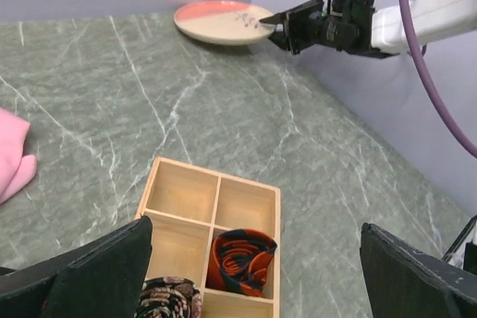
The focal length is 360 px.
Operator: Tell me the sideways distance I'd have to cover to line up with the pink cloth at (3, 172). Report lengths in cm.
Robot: Close to 28.5 centimeters to the left.
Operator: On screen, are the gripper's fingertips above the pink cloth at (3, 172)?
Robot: No.
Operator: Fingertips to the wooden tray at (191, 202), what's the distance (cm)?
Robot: 33.0 centimeters from the fingertips.
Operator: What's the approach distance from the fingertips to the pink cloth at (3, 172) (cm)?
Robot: Still 17.3 centimeters.
